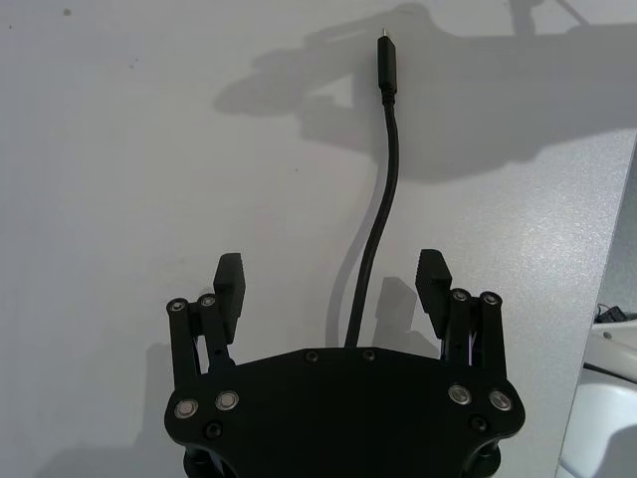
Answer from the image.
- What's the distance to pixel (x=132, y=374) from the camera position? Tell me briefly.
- Depth: 19.6 cm.
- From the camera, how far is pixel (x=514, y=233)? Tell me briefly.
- Close to 19.9 cm.
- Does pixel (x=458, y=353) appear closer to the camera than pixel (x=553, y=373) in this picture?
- yes
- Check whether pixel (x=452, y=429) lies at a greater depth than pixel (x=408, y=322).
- no
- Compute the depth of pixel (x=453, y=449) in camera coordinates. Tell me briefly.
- That's 9.8 cm.
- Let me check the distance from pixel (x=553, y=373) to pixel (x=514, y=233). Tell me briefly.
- My estimate is 6.8 cm.
